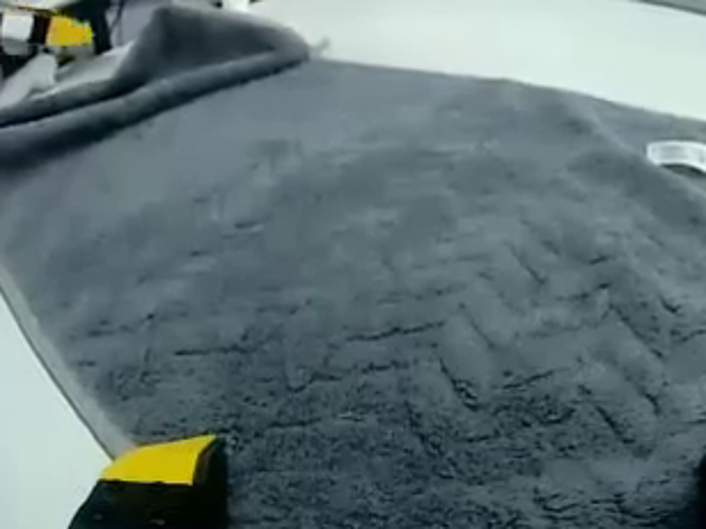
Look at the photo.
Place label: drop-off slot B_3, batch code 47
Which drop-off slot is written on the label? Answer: Slot B_3
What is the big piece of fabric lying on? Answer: The fabric is lying on a white, flat surface.
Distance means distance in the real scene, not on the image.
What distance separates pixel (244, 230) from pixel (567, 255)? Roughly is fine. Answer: Approximately 0.14 m
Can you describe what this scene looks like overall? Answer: A soft, dark grey cloth with a ridged texture is spread over a white surface, with one far corner bunched up or folded over. A black and yellow gripper finger shows at the bottom left, and something else with black, white and yellow parts is at the top left. A small, pale curved object is at the right edge.
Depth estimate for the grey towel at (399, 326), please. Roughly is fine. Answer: Approximately 0.16 m
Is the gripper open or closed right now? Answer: It looks open, with a finger at the lower left and a dark edge at the far lower right that seems to be the other one.
